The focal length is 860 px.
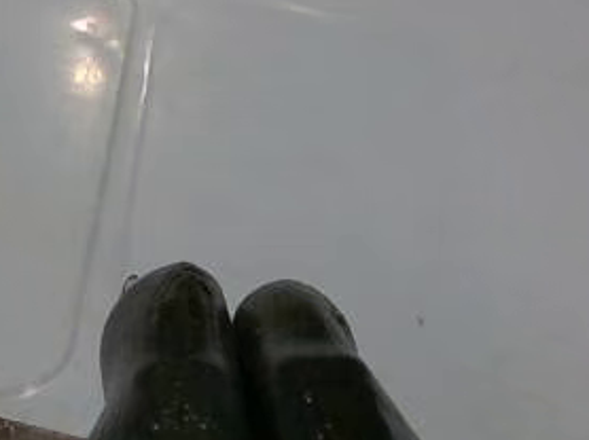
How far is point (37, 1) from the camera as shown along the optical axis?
0.587 ft

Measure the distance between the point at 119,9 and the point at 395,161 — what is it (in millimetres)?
68

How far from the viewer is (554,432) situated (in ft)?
0.404

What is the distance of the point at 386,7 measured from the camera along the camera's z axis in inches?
8.01

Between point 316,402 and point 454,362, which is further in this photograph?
point 454,362

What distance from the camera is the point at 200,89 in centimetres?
16.6

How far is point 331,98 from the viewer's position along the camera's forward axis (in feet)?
0.564

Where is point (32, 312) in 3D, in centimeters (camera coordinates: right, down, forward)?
(-3.7, 1.3, 11.9)

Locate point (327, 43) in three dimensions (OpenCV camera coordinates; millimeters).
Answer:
(6, -37, 187)

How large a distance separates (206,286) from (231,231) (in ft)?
0.149

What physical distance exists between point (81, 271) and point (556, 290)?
0.250 ft

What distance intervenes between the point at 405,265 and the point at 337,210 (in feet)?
0.050

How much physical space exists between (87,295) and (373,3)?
0.366 ft

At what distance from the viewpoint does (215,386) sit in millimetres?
70

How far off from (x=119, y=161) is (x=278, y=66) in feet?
0.150

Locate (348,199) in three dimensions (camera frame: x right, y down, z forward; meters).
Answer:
(0.009, -0.003, 0.151)

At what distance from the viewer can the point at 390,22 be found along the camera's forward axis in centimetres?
19.9

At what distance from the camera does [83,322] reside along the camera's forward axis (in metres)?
0.119

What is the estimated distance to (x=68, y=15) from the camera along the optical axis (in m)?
0.177

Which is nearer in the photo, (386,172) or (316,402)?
(316,402)
